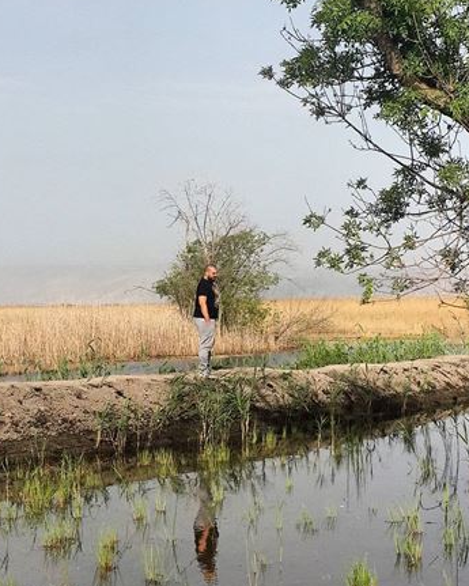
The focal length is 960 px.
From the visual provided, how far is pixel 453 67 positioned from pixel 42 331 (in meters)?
13.6

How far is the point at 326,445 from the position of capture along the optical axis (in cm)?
1243

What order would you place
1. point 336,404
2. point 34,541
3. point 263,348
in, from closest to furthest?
point 34,541
point 336,404
point 263,348

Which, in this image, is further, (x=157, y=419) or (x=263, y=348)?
(x=263, y=348)

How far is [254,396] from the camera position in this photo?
13.3m

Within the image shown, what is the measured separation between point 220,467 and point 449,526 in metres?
3.67

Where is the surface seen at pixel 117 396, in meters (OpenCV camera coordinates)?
(-1.49, 1.32, 12.19)

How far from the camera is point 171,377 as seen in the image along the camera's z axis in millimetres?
12837

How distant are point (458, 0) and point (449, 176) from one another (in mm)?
2017

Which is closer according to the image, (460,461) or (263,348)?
(460,461)

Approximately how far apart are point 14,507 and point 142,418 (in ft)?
12.1

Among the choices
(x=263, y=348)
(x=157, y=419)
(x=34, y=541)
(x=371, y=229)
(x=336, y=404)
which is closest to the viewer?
(x=34, y=541)

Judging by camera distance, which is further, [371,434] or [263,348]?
[263,348]

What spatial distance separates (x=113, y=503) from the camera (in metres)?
8.90

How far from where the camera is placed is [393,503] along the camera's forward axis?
350 inches

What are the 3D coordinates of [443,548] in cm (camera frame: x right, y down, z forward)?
(156, 191, 719)

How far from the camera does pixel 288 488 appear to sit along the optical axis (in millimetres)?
9586

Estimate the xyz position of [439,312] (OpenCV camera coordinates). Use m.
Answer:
(8.37, 0.78, 39.26)

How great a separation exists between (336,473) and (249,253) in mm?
17280

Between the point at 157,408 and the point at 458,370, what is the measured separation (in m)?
7.04

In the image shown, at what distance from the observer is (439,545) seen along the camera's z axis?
7273 mm

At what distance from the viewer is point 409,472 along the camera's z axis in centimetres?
1045

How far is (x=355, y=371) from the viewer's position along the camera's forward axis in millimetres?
15136
